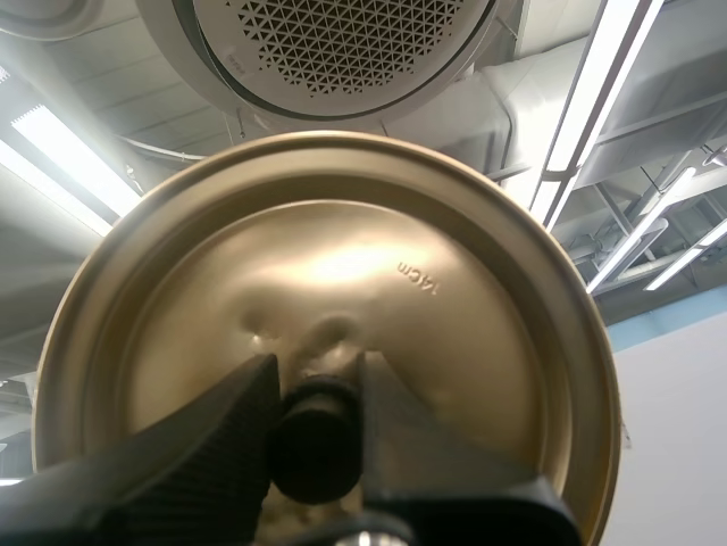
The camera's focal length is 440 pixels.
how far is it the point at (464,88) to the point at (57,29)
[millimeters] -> 1577 mm
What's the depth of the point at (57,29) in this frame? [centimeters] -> 128 cm
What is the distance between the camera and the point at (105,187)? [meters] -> 1.74 m
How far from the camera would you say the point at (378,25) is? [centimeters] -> 101 cm
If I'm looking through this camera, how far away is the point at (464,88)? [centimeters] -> 207 cm
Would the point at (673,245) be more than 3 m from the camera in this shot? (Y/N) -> Y
